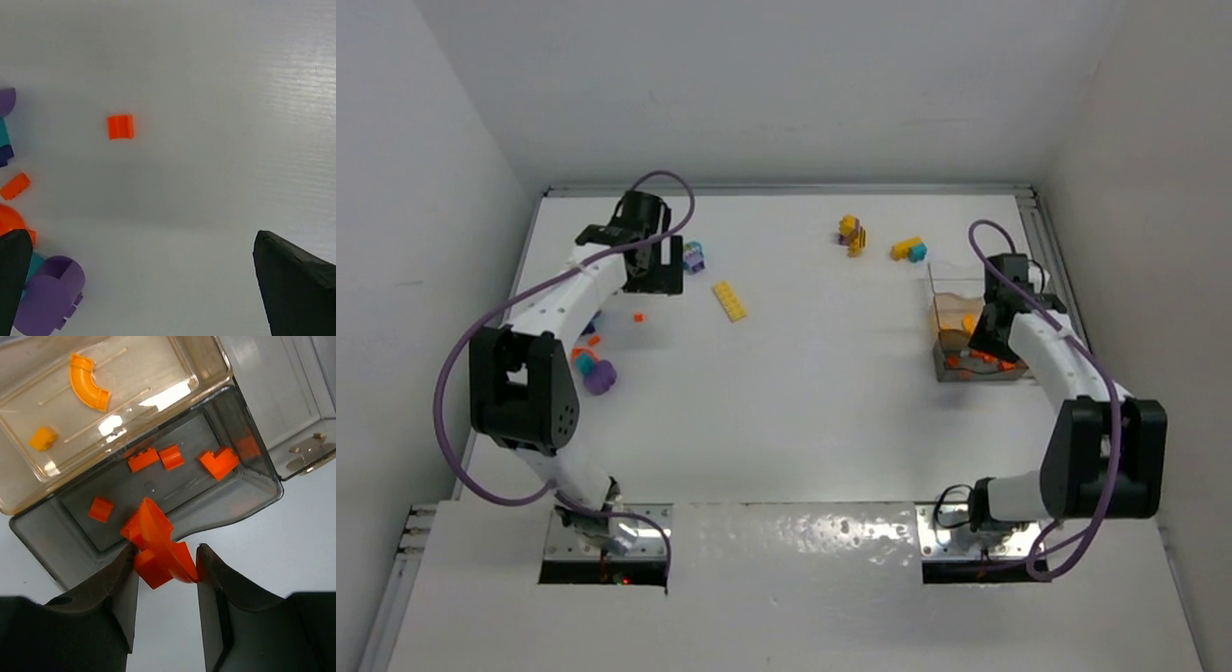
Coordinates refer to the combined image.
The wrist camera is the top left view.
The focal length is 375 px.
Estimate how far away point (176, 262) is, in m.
0.288
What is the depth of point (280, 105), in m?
0.240
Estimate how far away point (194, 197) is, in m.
0.269
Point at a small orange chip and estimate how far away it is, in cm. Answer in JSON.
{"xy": [14, 186], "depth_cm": 28.5}
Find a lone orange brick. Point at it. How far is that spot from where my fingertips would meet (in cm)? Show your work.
Where the fingertips would meet: pixel (139, 236), depth ≈ 14.9 cm
Lone orange brick: pixel (120, 126), depth ≈ 25.8 cm
Ahead = object depth − fingertip depth = 25.8 − 14.9 = 10.9 cm
Right of the fingertips ≈ -1.7 cm
Down from the fingertips ≈ -6.4 cm
Straight-line distance = √(ahead² + right² + down²) = √(10.9² + (-1.7)² + (-6.4)²) = 12.8 cm
